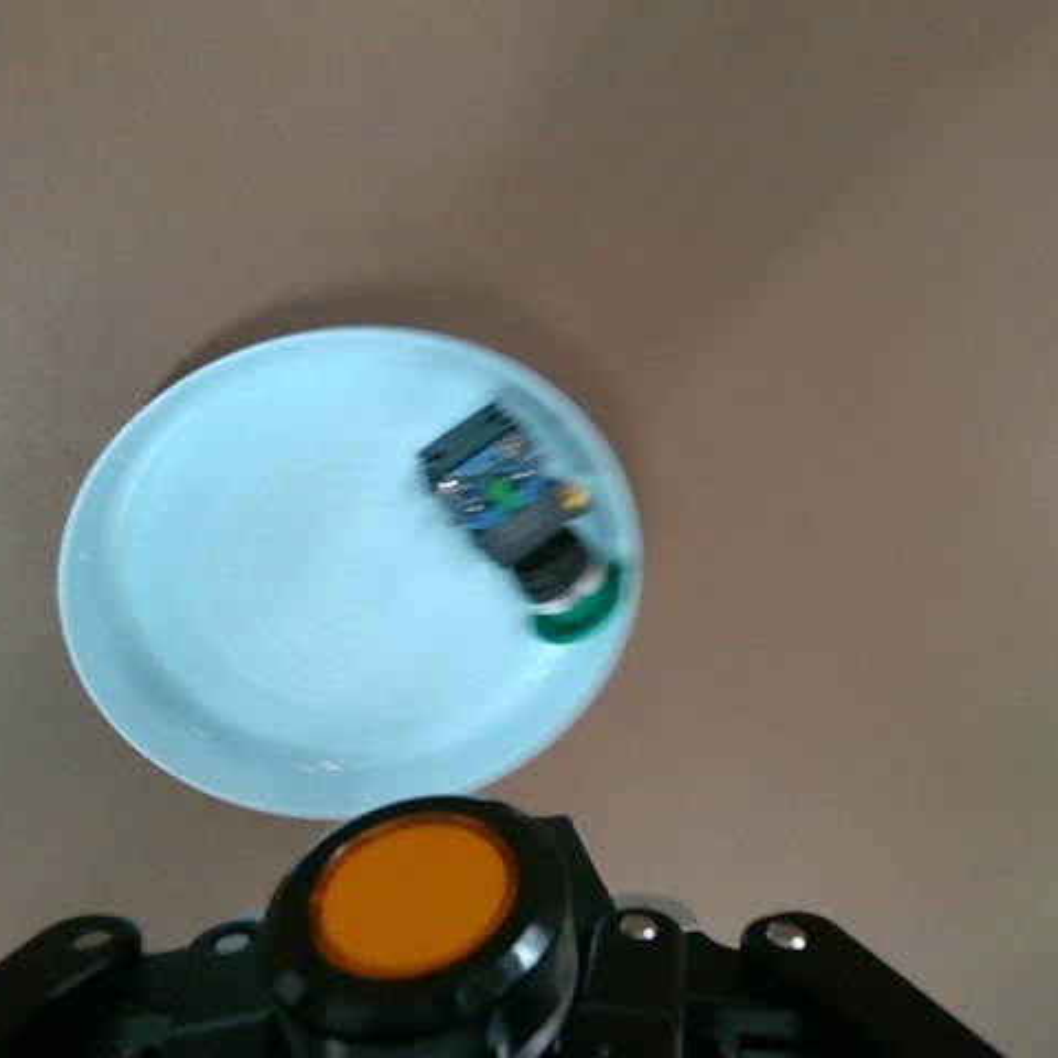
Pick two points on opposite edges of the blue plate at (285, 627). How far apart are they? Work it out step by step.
Real size ~ 18.4 cm
Opposite edges: (66, 631), (634, 507)
Apparent size = sqrt((634 - 66)**2 + (631 - 507)**2) = 581 px
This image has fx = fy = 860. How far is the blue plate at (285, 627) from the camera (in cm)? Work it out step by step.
Depth = focal length * real size / apparent size = 860 * 18.4 / 581 = 27.2 cm
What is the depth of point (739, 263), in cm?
27.9
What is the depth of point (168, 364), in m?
0.249
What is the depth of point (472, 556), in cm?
30.1
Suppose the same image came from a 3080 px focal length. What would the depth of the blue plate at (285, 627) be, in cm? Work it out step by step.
Depth = focal length * real size / apparent size = 3080 * 18.4 / 581 = 97.5 cm
